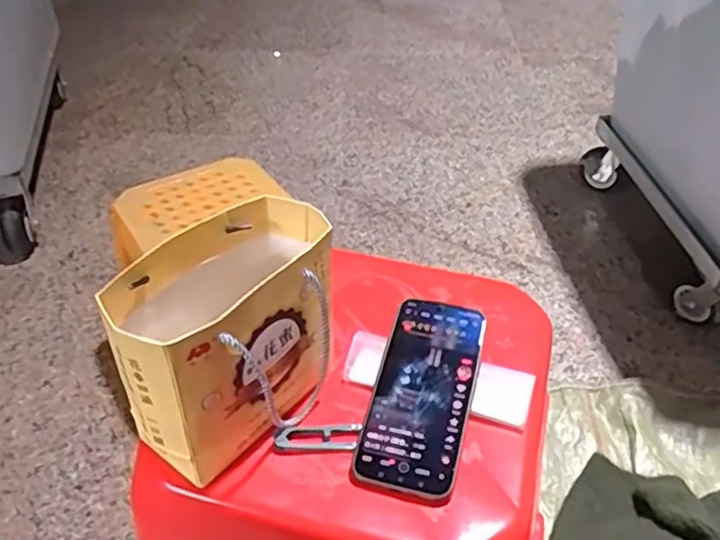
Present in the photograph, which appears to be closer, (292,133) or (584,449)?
(584,449)

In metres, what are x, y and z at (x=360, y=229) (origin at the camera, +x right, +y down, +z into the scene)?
(0.000, -0.089, 1.446)

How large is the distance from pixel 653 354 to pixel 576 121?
0.816m

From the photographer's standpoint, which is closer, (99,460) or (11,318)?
(99,460)

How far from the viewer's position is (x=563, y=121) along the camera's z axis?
5.817 feet

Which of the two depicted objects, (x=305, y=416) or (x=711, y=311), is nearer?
(x=305, y=416)

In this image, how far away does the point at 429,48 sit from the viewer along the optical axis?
2.092 m

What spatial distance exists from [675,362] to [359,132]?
949 mm

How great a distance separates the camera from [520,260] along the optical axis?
1.375 meters

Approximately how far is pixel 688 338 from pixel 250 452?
3.282 ft

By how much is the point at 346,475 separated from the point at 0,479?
749 mm

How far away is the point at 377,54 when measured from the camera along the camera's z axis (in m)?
2.060

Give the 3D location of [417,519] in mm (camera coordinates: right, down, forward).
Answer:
(40, 175, 459)

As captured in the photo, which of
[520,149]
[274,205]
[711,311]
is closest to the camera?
[274,205]

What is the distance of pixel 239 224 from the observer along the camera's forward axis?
48.3 cm

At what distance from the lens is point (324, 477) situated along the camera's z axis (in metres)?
0.479

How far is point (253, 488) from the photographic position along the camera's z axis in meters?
0.472

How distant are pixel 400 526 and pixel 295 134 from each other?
138.7 centimetres

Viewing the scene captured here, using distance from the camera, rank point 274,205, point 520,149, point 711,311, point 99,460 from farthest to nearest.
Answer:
point 520,149
point 711,311
point 99,460
point 274,205

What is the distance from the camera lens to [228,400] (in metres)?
0.438

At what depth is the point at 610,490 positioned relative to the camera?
96.4 cm

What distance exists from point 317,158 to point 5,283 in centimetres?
74.2

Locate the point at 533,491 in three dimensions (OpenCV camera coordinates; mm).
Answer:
(128, 163, 480)
